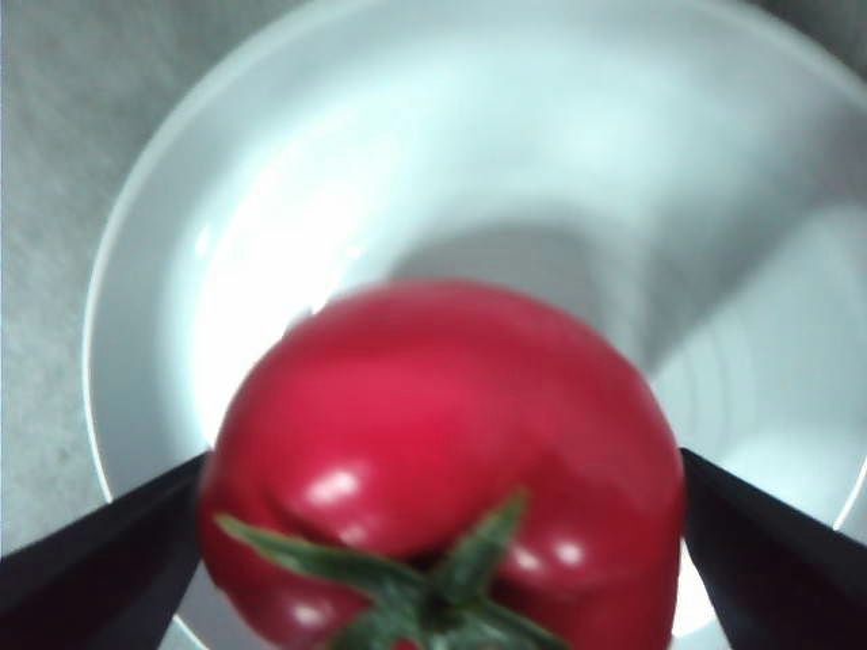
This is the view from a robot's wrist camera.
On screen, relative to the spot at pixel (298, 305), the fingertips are lower.
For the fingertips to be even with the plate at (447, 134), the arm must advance 3.0 cm.
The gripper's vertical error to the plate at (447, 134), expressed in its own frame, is 6.3 cm up.
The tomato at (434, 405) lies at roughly 8.0 cm from the camera.
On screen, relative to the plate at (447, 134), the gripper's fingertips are lower.
